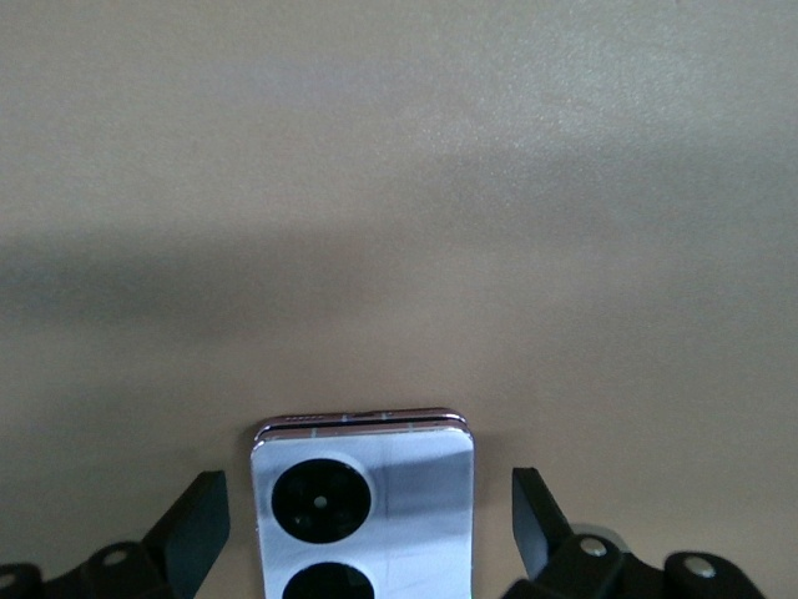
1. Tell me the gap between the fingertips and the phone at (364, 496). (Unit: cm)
approximately 0.9 cm
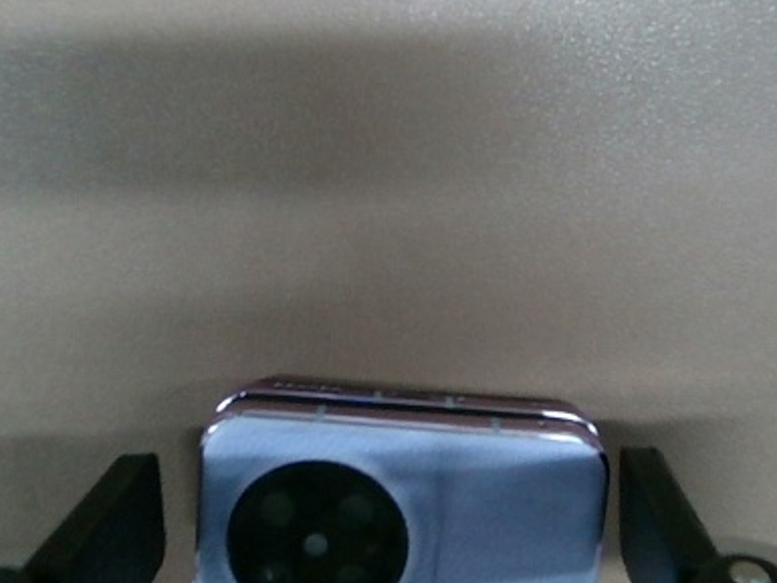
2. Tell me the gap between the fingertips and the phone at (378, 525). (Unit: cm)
approximately 2.3 cm
